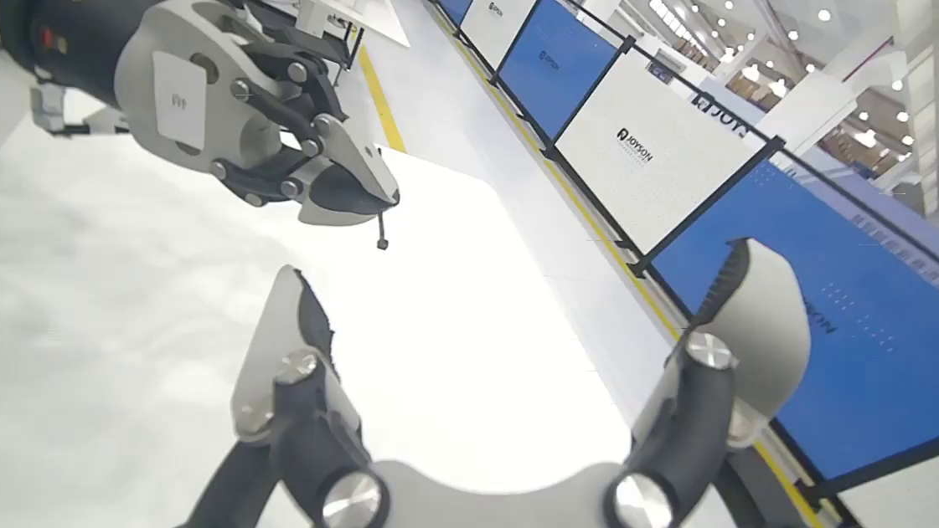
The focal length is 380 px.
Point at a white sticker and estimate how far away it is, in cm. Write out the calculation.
Pixel: (177, 79)
Opposite edges: (179, 58), (179, 141)
Apparent span = 141 − 58 = 83 px
Real span ≈ 4.3 cm
Depth = focal length × real span ÷ apparent span = 380 × 4.3 ÷ 83 = 19.7 cm
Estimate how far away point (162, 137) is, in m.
0.198
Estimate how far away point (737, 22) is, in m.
5.765
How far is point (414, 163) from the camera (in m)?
0.647
